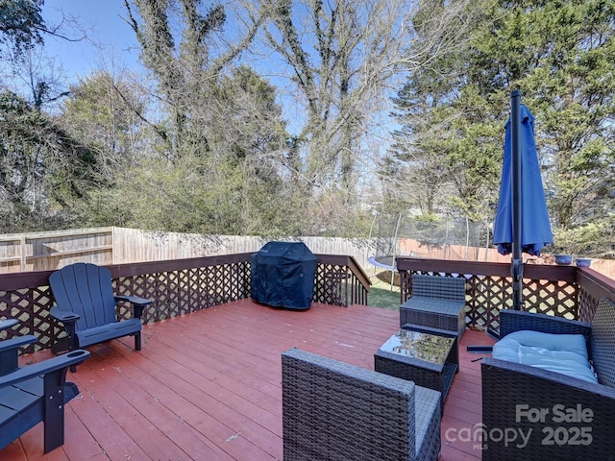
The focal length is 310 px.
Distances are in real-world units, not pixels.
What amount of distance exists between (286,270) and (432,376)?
9.72 feet

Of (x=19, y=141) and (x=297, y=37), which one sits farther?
(x=297, y=37)

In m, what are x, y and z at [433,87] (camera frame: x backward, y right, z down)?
(-10.91, 4.39, -4.96)

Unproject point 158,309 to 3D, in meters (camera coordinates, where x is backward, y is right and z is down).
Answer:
(-4.15, -1.97, 1.05)

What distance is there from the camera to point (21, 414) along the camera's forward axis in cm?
162

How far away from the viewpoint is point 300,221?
1009cm

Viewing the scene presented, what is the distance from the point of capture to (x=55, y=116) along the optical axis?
356 inches

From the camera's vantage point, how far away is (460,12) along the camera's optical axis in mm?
9148

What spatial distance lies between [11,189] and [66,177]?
4.69ft

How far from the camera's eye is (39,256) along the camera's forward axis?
25.6ft

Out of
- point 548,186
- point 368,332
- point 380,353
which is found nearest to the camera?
point 380,353

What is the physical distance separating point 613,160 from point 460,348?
9759 millimetres

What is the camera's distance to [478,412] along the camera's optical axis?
2168 millimetres

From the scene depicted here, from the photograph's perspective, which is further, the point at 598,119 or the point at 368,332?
the point at 598,119

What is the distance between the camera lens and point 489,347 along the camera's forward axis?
2836 millimetres

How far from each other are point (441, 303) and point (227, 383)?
2310mm

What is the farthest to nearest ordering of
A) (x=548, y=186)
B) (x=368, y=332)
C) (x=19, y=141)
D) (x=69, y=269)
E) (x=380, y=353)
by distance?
1. (x=548, y=186)
2. (x=19, y=141)
3. (x=368, y=332)
4. (x=69, y=269)
5. (x=380, y=353)

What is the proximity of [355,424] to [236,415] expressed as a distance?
129 centimetres

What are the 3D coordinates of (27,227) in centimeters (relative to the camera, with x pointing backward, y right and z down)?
(-862, -769, -9)

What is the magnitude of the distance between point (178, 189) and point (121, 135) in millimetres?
3086

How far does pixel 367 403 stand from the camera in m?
1.12

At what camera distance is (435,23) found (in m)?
8.99

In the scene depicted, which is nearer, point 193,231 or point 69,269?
point 69,269
